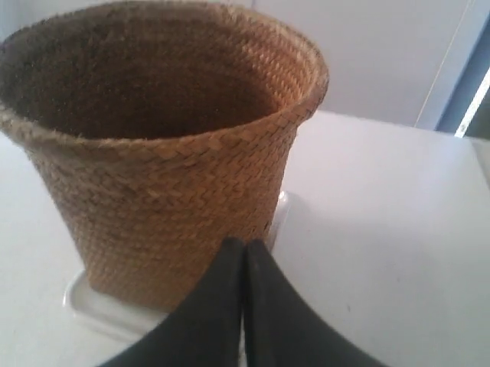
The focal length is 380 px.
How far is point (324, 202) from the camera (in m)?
0.531
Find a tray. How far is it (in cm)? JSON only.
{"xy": [99, 306], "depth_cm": 39.1}
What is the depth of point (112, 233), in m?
0.284
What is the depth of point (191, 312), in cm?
7.6
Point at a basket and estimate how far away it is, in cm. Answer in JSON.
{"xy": [160, 167], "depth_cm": 21.9}
